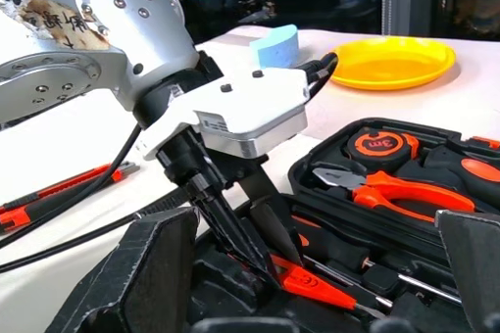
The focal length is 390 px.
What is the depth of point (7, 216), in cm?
34.5
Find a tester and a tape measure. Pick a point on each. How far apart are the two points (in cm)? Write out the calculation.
Tester: at (311, 284), depth ≈ 23.7 cm
Tape measure: at (379, 144), depth ≈ 34.1 cm
Difference in the image plane ≈ 12.2 cm
Depth difference = 34.1 − 23.7 = 10.4 cm
Total distance = √(difference in the image plane² + depth difference²) = √(12.2² + 10.4²) = 16.0 cm
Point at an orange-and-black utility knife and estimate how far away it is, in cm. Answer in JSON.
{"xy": [53, 195], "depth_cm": 37.2}
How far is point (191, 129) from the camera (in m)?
0.204
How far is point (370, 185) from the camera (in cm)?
29.9
